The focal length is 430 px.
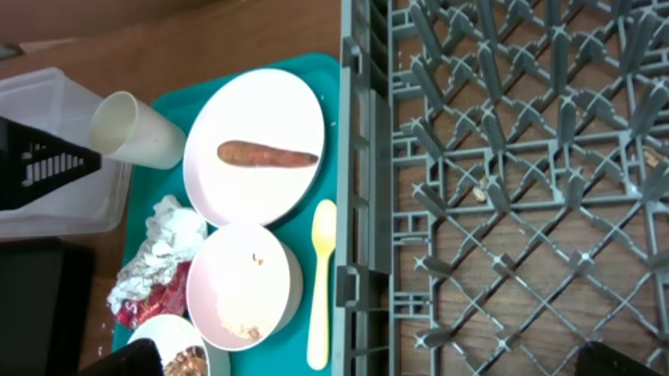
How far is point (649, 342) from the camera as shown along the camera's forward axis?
0.942 ft

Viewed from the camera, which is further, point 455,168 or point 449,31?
point 449,31

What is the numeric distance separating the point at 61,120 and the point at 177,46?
182 mm

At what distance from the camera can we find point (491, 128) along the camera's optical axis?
321 millimetres

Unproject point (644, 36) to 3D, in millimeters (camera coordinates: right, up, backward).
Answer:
(219, 107, -292)

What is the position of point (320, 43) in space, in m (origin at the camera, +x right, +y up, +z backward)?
(-0.015, 0.167, -0.510)

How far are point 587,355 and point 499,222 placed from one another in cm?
28.7

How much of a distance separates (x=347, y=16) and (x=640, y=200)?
0.904 feet

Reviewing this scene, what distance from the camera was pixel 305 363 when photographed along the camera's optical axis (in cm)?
41.2

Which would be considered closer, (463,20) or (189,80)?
(463,20)

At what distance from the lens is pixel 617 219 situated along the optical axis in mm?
316

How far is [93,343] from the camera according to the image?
548 millimetres

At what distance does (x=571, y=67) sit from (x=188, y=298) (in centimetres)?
41.1

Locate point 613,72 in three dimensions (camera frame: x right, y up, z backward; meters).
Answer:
(0.231, 0.096, -0.344)

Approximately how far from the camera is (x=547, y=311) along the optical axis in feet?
1.058

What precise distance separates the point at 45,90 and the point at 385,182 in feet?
1.552

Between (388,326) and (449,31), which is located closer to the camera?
(388,326)

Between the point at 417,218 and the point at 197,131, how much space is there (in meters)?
0.296

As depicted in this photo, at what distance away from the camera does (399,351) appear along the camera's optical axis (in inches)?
14.42

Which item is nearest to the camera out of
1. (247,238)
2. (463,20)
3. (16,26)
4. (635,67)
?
(635,67)

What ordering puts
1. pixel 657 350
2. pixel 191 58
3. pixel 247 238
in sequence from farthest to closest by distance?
pixel 191 58
pixel 247 238
pixel 657 350

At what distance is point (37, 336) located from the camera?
59.5 cm

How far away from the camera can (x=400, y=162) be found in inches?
15.92
